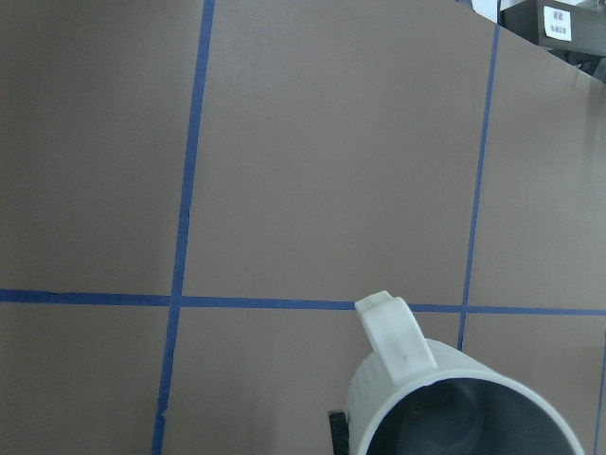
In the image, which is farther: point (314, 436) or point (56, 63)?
point (314, 436)

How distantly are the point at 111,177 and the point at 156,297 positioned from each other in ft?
0.36

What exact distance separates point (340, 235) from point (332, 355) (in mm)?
135

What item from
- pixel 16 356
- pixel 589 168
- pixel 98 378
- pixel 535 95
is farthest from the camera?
pixel 589 168

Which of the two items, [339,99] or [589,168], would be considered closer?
[339,99]

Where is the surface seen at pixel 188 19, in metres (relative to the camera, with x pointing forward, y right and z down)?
(0.400, -0.104, -0.192)

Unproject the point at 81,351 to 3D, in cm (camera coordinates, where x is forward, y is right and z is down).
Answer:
(36.6, -18.4, 10.1)

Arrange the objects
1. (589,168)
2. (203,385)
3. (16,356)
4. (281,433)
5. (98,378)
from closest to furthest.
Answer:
(16,356) → (98,378) → (203,385) → (281,433) → (589,168)

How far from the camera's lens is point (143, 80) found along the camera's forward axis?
0.38 metres

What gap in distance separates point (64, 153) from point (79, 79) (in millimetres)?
62

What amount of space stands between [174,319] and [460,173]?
40.8 cm

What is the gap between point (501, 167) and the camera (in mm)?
631

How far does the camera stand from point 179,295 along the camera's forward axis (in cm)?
40.5

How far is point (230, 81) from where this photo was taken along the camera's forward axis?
16.62 inches

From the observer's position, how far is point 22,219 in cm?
34.2

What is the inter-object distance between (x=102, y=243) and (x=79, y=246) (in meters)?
0.02

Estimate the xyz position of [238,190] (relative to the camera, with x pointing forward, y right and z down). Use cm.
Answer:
(43.0, -6.4, -3.9)

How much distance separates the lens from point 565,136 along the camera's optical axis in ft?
2.33

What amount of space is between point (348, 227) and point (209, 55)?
23.0 centimetres

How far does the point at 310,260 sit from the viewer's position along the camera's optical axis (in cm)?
47.5

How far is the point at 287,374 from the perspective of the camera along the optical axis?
0.47 m

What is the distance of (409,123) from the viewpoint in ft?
1.77

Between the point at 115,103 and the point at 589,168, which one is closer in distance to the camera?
the point at 115,103
